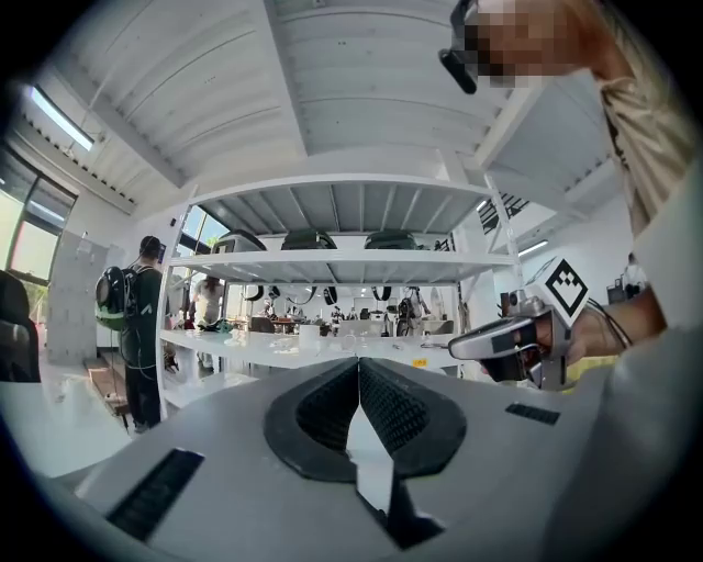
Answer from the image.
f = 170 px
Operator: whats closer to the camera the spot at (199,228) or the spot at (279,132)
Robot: the spot at (279,132)
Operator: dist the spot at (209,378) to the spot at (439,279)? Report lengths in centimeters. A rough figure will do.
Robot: approximately 187 cm
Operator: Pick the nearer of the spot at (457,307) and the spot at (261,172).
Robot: the spot at (457,307)
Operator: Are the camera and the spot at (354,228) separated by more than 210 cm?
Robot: no
